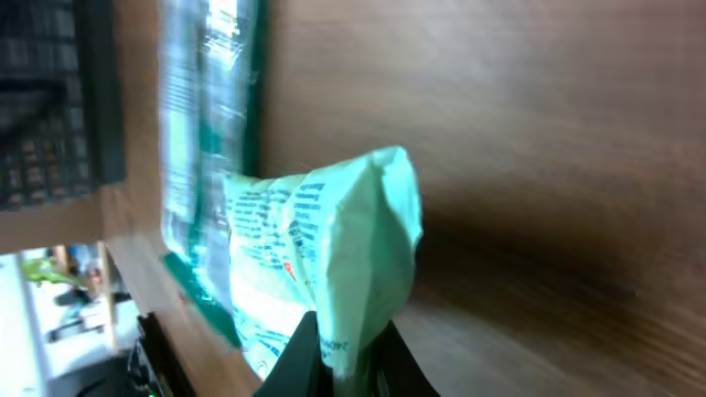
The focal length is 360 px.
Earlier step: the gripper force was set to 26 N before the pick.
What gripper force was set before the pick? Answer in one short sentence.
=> The gripper force was set to 26 N.
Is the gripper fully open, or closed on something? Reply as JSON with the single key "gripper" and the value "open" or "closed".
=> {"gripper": "closed"}
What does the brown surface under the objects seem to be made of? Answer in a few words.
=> Wood, or a wood-look material
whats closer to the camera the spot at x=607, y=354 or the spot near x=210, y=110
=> The spot at x=607, y=354 is nearer.
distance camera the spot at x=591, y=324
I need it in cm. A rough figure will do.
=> 9 cm from the camera.
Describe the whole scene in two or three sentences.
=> A black gripper is holding a crinkled pale mint packet with blue printing above a brown, wood-grained surface. Behind it is a teal item with shiny, clear plastic on it, and a dark basket-like object with a grid pattern is at the upper left. A bright, blurry background area shows at the lower left.
